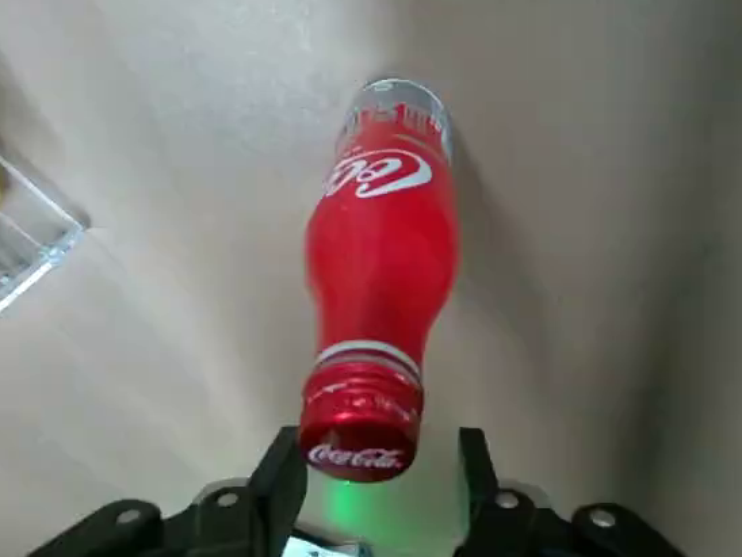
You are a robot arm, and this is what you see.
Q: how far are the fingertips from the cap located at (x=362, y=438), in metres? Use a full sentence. The distance from the fingertips to the cap located at (x=362, y=438) is 0.05 m.
